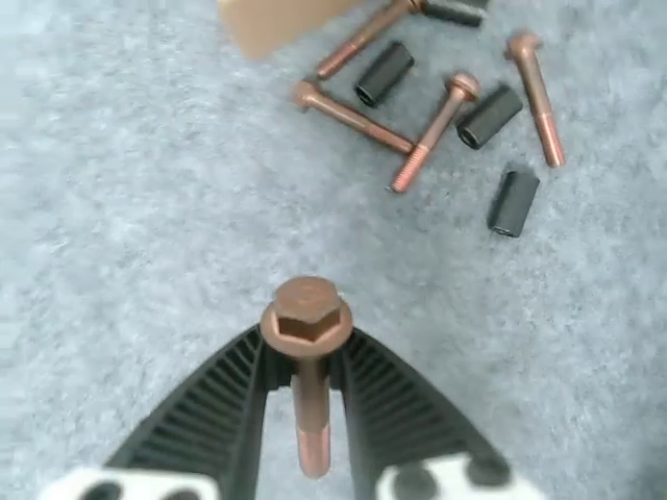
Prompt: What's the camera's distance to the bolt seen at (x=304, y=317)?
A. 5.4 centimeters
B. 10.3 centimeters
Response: B. 10.3 centimeters

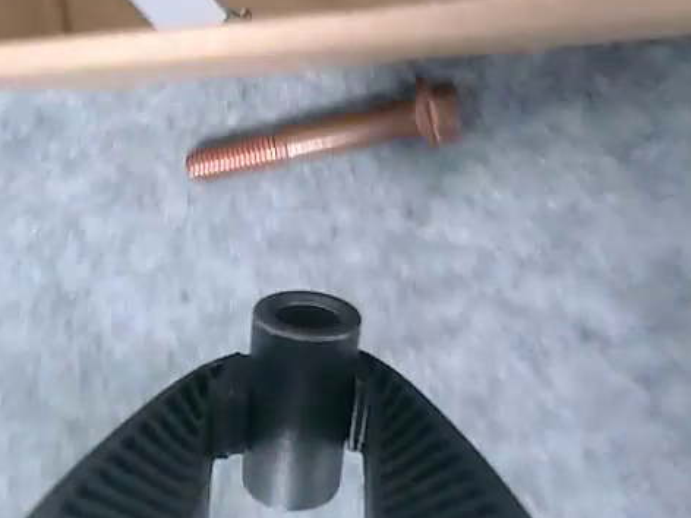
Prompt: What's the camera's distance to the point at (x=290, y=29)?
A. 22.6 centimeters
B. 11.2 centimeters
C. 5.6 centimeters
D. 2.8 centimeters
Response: B. 11.2 centimeters

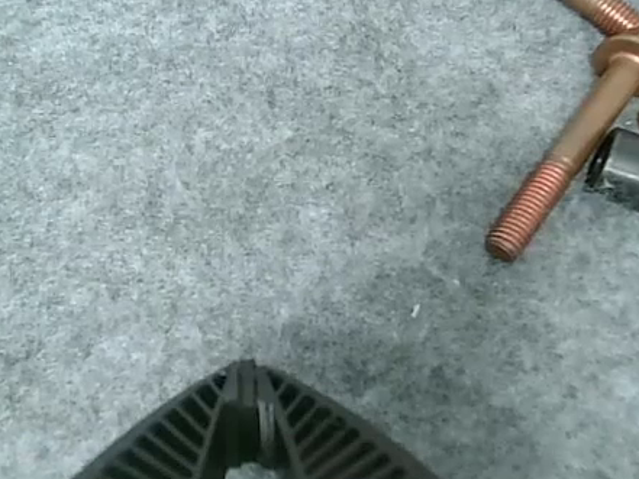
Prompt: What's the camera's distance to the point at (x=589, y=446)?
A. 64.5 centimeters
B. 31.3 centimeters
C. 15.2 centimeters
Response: C. 15.2 centimeters

